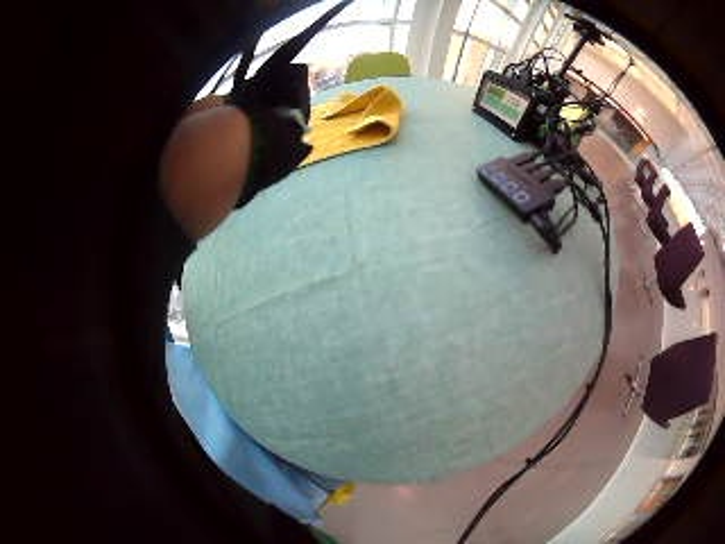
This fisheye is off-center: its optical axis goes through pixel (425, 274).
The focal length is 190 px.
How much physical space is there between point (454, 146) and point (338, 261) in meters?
0.215

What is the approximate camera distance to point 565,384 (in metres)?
0.126

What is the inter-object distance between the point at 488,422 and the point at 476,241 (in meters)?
0.161

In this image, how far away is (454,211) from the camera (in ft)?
0.575

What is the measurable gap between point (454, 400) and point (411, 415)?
0.035 meters

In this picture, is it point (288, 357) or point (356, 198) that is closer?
point (288, 357)

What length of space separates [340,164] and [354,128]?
0.201 feet

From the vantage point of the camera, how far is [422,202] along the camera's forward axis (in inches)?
6.94

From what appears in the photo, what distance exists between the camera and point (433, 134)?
0.737 ft

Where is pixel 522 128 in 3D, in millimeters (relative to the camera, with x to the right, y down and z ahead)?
(173, -261, 231)

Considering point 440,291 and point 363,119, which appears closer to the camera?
point 440,291

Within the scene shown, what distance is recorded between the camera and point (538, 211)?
0.157 metres

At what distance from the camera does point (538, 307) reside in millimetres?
149

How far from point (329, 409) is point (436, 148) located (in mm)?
311

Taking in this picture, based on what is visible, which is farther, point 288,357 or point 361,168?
point 361,168

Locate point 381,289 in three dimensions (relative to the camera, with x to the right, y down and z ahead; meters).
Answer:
(-0.034, 0.012, 0.146)

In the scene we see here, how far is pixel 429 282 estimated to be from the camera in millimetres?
150

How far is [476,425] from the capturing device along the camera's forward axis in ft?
0.372

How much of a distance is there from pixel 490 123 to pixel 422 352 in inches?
15.58

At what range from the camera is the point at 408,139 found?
0.216 metres

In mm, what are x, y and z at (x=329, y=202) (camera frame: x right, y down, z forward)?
(-101, -75, 170)
